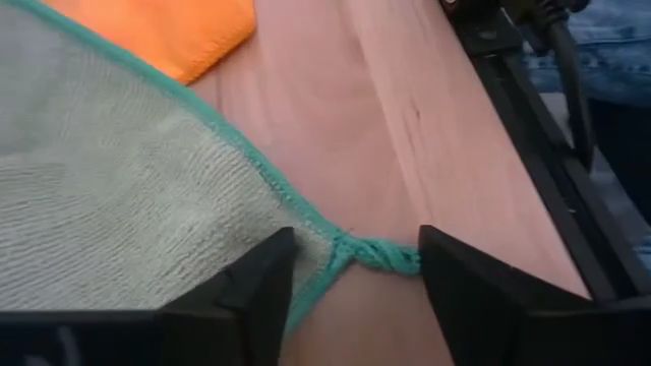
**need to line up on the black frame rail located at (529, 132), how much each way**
right 2.4 in / up 1.3 in

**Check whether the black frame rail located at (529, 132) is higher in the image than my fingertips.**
yes

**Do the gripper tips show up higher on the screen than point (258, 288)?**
yes

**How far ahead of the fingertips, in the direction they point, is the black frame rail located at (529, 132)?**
0.7 in

